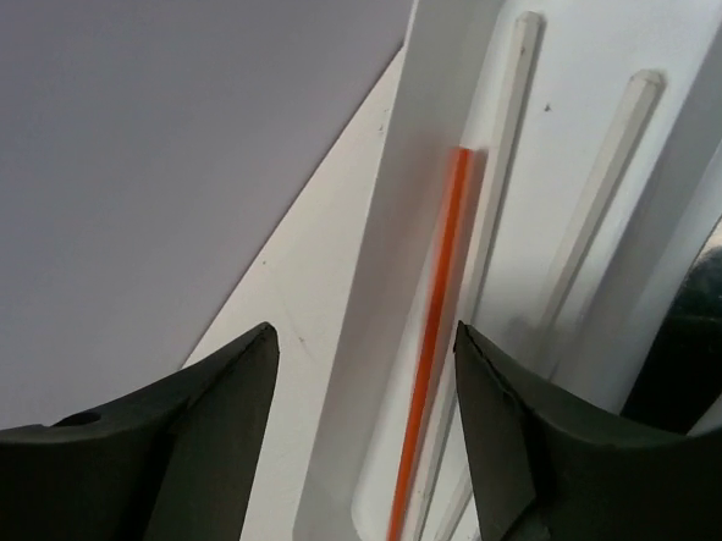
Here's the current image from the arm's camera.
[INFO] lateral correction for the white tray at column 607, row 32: Right.
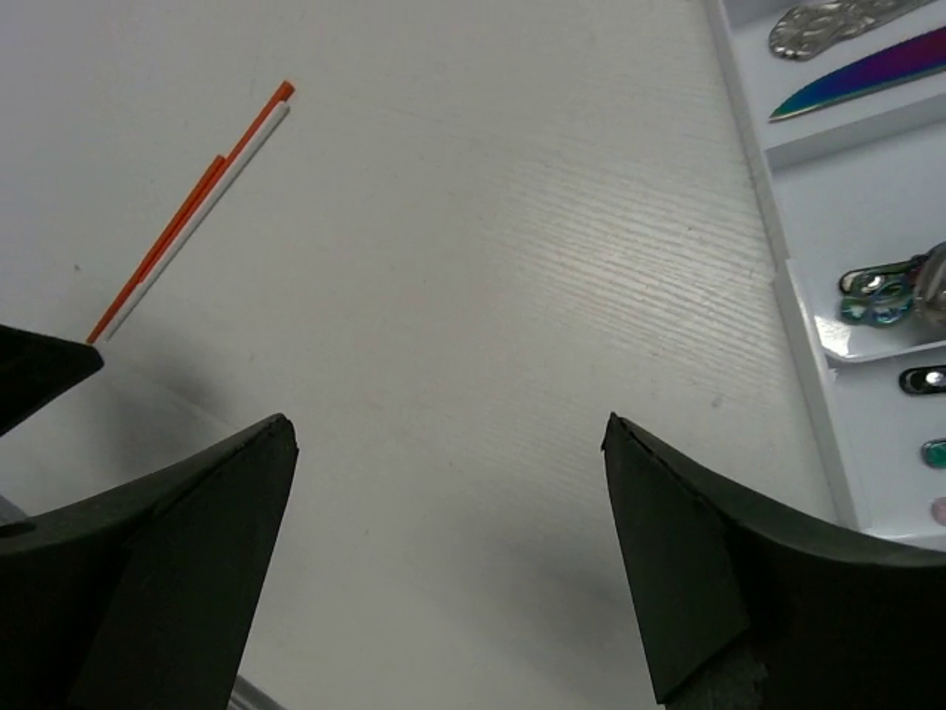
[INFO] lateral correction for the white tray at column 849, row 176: Right.
